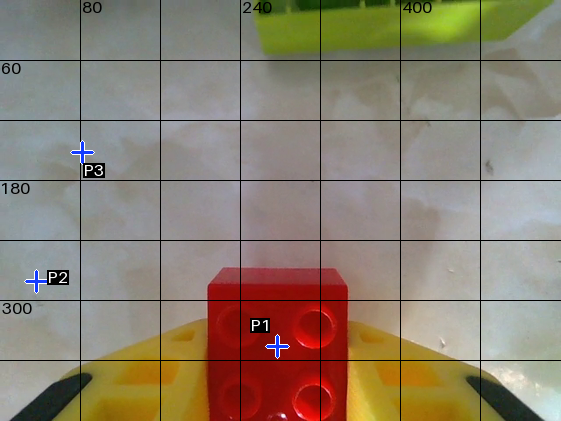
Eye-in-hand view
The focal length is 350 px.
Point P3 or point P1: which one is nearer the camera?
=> point P1
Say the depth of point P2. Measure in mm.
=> roughly 107mm
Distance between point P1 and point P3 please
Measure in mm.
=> roughly 81mm
